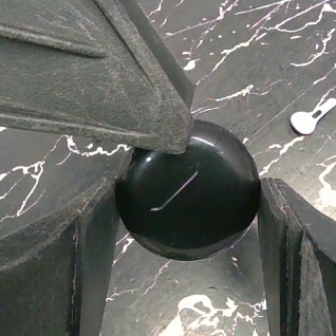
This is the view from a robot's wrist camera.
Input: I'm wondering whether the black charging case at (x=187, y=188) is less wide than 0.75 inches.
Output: no
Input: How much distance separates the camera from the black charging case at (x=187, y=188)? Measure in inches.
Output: 5.2 inches
